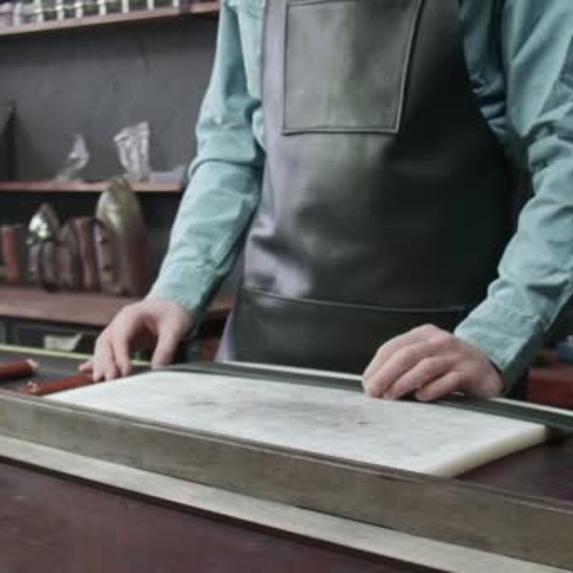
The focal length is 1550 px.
(1) what is distance of the shirt cuff located at x=503, y=337 to the camera
[m] Leave out the unit.
Solution: 1.75
